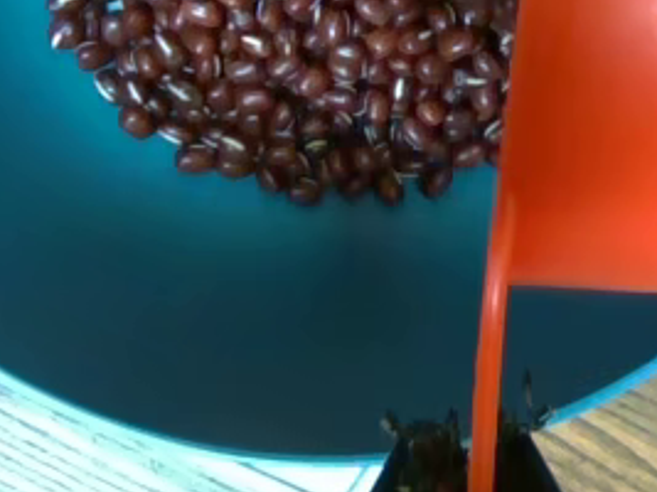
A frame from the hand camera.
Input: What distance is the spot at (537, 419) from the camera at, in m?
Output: The depth is 0.121 m.
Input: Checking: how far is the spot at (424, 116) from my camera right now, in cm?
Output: Looks like 16.0 cm.
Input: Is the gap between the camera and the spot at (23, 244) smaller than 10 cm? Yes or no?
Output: no
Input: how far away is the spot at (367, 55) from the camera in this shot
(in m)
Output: I'd say 0.156 m.
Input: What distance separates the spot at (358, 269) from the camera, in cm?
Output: It's 16.5 cm away.
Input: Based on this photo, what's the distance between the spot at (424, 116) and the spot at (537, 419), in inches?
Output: Roughly 2.6 in.
